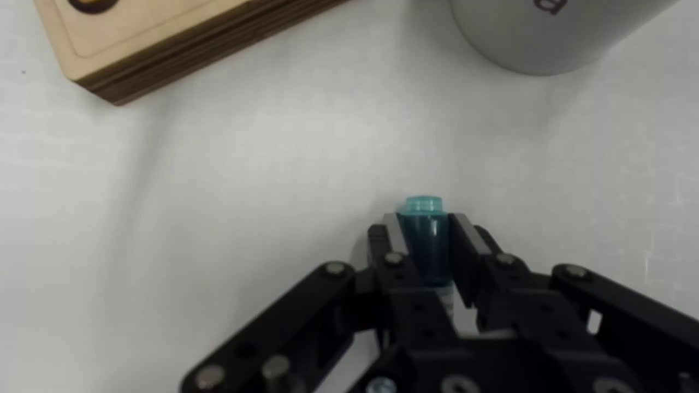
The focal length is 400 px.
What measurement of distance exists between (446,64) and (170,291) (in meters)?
0.162

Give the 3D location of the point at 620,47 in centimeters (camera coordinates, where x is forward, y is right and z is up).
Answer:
(18.1, 12.3, 6.8)

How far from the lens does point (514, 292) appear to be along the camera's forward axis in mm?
108

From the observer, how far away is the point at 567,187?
0.579ft

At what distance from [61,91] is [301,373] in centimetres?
17.9

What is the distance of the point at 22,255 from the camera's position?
183 mm

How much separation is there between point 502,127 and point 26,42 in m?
0.227

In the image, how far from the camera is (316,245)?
17.9 centimetres

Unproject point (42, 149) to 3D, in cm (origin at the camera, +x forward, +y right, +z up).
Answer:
(18.7, -14.3, 2.2)

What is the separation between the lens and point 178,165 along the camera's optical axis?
0.604 ft

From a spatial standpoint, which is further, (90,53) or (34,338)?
(34,338)

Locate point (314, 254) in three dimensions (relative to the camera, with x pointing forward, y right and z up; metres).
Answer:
(0.178, -0.015, -0.026)

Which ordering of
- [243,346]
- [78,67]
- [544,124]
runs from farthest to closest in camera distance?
[544,124]
[78,67]
[243,346]

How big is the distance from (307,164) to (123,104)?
90 mm

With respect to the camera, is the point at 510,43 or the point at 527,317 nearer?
the point at 527,317

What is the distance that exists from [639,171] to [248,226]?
0.573 ft

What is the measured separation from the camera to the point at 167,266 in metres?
0.180

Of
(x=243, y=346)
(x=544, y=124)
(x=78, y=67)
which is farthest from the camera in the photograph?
(x=544, y=124)

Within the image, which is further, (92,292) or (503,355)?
(92,292)

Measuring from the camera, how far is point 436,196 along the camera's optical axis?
0.178 m

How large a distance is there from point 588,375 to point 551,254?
109mm

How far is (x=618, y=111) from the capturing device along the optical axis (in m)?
0.179

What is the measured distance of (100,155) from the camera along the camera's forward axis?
0.609 ft
